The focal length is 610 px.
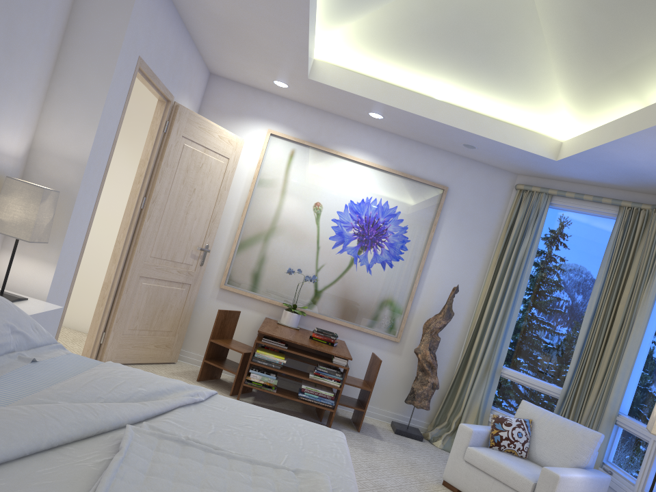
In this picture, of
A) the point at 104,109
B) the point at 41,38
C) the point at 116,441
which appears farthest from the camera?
the point at 104,109

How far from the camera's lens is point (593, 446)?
3.86 meters

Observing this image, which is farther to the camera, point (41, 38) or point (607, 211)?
point (607, 211)

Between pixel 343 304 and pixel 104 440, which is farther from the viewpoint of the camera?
pixel 343 304

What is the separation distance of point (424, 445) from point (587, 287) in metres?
1.89

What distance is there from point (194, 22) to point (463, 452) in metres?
3.41

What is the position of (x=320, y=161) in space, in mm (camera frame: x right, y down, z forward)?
(-66, -748, 5421)

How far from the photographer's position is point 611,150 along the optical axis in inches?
157

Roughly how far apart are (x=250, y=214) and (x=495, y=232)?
2210mm

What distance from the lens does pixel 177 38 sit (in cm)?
419

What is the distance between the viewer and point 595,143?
406 centimetres

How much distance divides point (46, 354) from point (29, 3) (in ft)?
5.29

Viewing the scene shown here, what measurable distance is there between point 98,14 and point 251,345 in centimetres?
303

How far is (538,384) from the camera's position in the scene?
16.3 ft

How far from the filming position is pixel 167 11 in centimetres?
385

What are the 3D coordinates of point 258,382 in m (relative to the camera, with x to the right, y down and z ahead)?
(-0.52, 1.02, 4.49)

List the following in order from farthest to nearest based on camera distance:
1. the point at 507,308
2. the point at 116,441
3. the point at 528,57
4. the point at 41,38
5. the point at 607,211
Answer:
the point at 507,308 > the point at 607,211 > the point at 528,57 > the point at 41,38 > the point at 116,441

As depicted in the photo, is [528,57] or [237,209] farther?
[237,209]

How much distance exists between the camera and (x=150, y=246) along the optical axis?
462cm

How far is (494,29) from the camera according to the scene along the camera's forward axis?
418 centimetres

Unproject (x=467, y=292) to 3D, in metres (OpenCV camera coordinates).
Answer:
(1.27, 0.42, 5.47)

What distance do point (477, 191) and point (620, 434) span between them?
235 cm

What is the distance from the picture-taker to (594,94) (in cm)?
410
